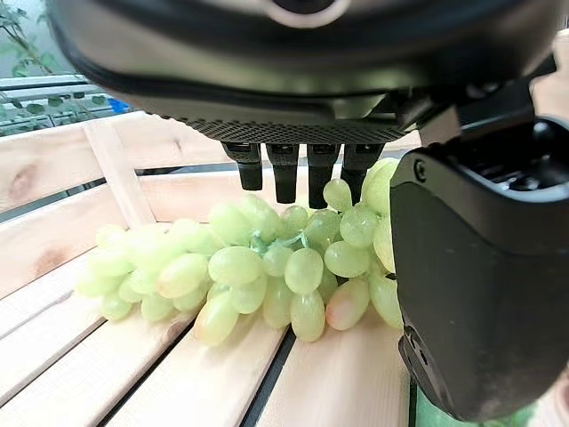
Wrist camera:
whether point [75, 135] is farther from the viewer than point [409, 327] Yes
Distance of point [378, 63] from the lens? The depth is 4.5 centimetres.
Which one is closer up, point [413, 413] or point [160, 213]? Point [413, 413] is the nearer one.
